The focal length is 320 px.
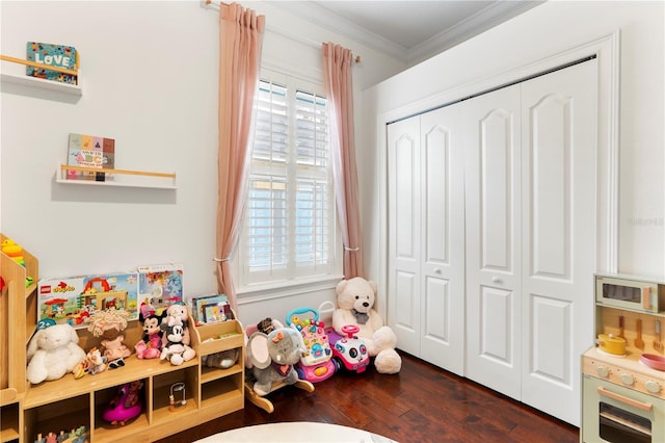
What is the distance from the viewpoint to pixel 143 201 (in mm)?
2105

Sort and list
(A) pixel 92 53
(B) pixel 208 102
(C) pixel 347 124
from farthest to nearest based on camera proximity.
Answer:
1. (C) pixel 347 124
2. (B) pixel 208 102
3. (A) pixel 92 53

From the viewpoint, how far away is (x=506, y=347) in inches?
84.7

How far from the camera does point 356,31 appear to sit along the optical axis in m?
3.13

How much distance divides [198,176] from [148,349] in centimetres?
117

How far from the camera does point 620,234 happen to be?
1684 millimetres

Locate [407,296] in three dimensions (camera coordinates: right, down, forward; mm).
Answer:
(665, 665, 2824)

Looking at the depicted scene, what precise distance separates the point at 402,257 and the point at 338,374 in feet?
3.68

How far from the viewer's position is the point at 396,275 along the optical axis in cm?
294

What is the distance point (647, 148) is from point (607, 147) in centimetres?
16

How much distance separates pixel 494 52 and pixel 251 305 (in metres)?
2.55

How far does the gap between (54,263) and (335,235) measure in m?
2.02

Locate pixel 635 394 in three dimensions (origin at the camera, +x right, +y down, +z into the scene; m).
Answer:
(1.36, 0.78, 1.44)

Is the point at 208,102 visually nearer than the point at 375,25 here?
Yes

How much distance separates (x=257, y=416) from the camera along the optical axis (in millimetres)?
1949

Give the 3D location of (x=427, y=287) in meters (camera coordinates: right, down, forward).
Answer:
(0.79, 0.55, 2.66)

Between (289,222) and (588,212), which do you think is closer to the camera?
(588,212)

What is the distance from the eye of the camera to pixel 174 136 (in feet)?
7.22

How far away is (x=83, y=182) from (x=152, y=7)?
4.12ft

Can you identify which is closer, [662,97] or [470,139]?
[662,97]

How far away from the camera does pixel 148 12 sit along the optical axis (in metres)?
2.12

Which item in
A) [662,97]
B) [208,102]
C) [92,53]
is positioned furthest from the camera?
[208,102]

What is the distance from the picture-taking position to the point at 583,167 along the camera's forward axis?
1.80 metres
